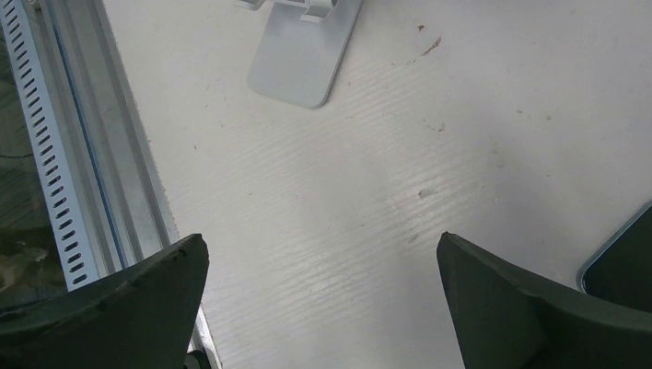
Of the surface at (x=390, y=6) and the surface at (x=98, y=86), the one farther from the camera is the surface at (x=98, y=86).
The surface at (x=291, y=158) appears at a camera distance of 30 cm.
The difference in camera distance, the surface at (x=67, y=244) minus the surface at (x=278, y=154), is 6 cm.
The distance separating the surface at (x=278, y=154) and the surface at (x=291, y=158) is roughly 1 cm.
